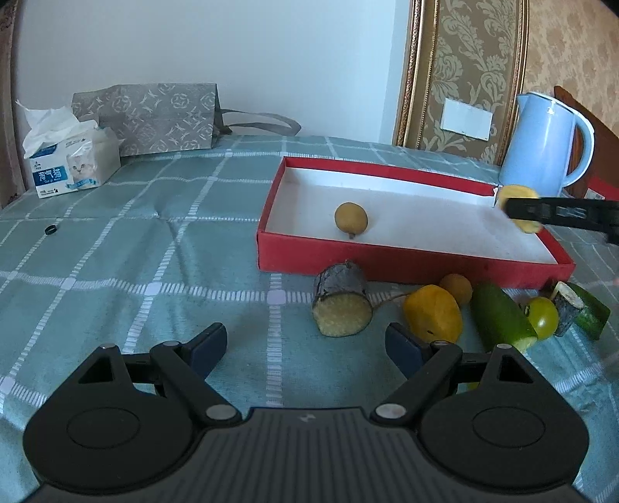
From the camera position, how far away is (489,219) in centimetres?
33.3

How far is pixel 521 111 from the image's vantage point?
43.7 cm

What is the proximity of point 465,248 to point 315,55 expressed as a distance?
2.103 ft

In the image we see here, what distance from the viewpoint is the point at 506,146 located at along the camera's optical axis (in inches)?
27.25

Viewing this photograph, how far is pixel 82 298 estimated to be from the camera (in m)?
0.17

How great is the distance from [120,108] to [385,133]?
0.65m

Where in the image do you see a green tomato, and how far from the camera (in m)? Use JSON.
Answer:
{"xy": [544, 317], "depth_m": 0.160}

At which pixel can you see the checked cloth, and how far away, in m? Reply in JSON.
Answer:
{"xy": [116, 252], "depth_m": 0.218}

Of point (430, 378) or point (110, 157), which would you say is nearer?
point (430, 378)

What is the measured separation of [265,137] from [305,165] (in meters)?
0.26

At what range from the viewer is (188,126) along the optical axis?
0.43 metres

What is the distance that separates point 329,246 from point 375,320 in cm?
5.9

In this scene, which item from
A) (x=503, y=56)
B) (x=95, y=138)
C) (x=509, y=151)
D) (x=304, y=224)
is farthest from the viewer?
(x=503, y=56)

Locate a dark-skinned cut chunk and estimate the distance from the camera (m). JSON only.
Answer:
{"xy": [342, 303], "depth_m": 0.160}

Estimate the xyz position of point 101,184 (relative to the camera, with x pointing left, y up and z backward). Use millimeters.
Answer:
(300, 106, -335)

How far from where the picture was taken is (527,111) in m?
0.42

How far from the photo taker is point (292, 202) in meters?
0.31

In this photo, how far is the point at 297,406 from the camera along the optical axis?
133 millimetres

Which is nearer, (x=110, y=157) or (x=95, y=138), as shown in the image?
(x=95, y=138)

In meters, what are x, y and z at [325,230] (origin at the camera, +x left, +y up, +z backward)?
(-0.017, 0.026, -0.271)
